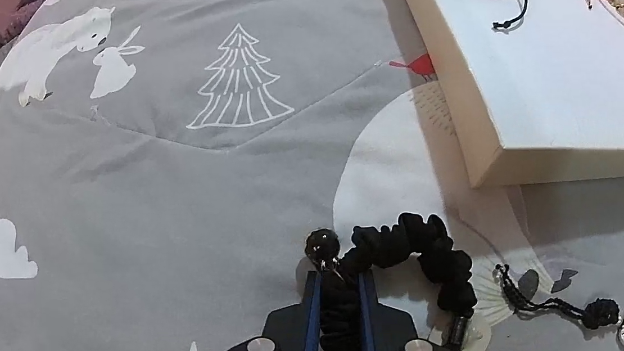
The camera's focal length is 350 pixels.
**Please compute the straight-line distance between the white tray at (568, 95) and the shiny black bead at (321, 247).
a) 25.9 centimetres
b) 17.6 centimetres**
b

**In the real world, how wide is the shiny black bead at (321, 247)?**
1.3 centimetres

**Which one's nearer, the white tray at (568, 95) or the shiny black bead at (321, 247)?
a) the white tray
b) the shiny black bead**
b

